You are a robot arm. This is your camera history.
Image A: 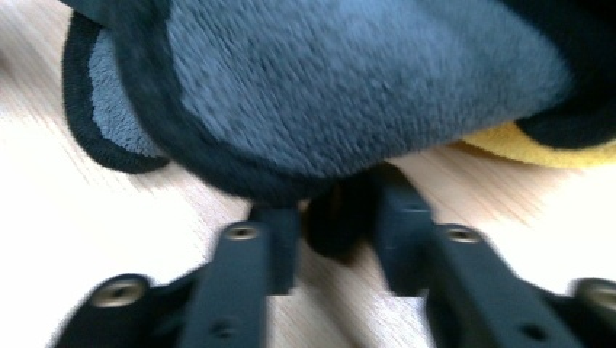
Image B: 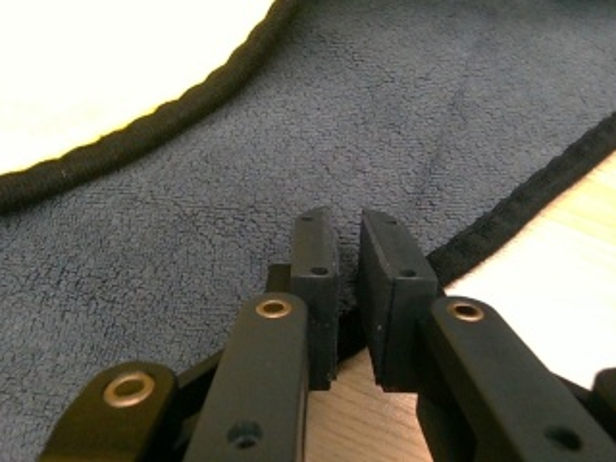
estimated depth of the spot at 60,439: 4.8 centimetres
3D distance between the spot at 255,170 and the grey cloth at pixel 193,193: 2.0 centimetres
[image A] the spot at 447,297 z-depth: 6.0 centimetres
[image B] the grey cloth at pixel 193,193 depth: 12.4 centimetres
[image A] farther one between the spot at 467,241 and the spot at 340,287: the spot at 340,287
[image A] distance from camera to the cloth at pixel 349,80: 7.0 centimetres
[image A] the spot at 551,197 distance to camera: 11.9 centimetres
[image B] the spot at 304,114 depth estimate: 14.6 centimetres
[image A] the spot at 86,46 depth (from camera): 11.1 centimetres
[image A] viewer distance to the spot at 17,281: 10.1 centimetres
